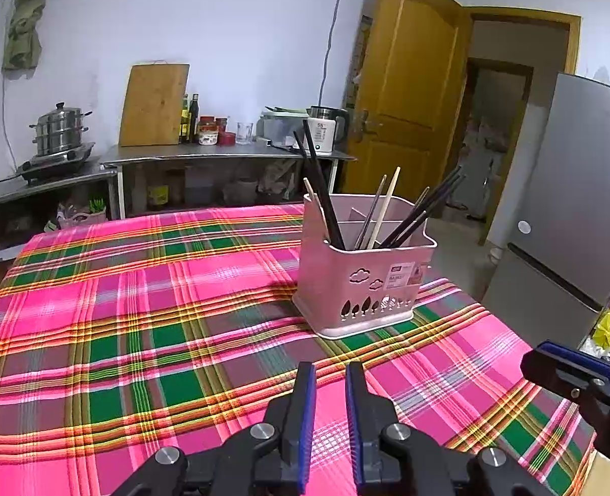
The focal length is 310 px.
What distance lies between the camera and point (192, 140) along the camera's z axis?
150.9cm

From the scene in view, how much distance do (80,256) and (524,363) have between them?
598mm

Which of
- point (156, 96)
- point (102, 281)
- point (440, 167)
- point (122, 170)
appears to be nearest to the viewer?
point (102, 281)

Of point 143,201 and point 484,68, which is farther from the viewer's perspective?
point 484,68

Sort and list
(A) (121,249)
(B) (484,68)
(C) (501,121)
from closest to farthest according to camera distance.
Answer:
1. (A) (121,249)
2. (B) (484,68)
3. (C) (501,121)

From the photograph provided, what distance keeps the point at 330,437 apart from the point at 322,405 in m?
0.035

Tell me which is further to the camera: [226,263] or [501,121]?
[501,121]

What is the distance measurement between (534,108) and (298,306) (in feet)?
10.196

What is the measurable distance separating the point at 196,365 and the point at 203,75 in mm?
1620

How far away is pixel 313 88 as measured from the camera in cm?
173.6

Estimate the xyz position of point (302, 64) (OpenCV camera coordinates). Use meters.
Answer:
(-0.041, -1.104, 1.633)

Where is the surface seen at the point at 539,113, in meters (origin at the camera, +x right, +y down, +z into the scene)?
(2.114, -1.373, 2.100)

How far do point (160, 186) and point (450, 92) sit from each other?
6.086 ft

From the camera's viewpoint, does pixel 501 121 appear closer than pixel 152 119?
No

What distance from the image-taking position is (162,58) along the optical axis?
128.3cm

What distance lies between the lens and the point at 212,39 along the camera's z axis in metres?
1.352

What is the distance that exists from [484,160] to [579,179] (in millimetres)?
3216

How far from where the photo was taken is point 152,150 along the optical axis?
1270 mm

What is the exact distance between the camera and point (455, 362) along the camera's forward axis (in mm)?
327

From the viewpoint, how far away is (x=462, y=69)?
5.550 feet

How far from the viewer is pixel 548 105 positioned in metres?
1.992

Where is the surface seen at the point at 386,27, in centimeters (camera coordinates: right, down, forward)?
(39.5, -122.6, 134.1)

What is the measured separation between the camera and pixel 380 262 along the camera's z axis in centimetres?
32.5
